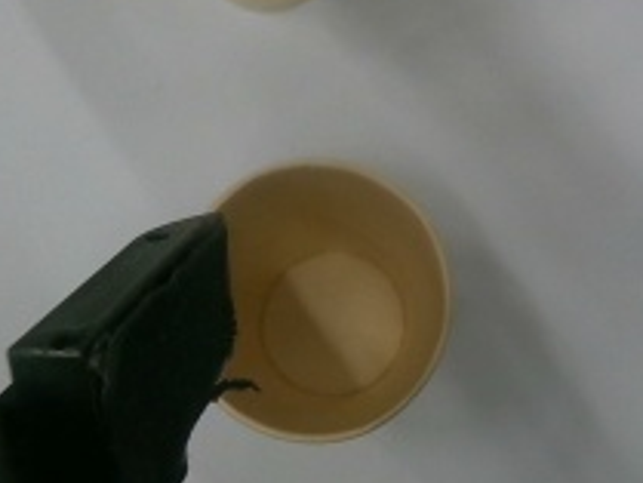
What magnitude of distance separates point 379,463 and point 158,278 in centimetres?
18.5

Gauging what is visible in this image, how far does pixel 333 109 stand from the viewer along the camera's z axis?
0.275m

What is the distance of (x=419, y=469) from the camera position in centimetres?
24.3

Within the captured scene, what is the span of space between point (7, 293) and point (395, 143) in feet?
0.518

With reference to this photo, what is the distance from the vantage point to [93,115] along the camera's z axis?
28.3 centimetres

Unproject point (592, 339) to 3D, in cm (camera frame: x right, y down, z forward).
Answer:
(10.5, 3.8, 24.7)

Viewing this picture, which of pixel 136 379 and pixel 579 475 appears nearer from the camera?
pixel 136 379

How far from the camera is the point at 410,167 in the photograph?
0.267 m

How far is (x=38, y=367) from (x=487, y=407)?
204mm

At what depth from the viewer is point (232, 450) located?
0.823 feet

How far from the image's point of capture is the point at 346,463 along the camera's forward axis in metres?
0.246

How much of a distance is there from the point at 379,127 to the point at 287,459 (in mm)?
133

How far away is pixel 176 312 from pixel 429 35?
22.7 centimetres

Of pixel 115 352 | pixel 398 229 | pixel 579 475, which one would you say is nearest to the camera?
pixel 115 352

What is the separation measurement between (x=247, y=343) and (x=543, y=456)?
4.57 inches

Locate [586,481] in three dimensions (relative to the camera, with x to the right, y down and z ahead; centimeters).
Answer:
(9.8, 8.9, 23.7)

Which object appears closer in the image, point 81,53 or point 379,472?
point 379,472

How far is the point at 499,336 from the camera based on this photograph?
251mm

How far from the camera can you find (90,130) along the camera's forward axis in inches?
11.08

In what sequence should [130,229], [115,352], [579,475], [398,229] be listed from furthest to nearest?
[130,229] > [579,475] > [398,229] > [115,352]

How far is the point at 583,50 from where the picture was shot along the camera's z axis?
272 millimetres

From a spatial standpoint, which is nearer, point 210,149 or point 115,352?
point 115,352

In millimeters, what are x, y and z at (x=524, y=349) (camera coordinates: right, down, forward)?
(78, 41, 249)
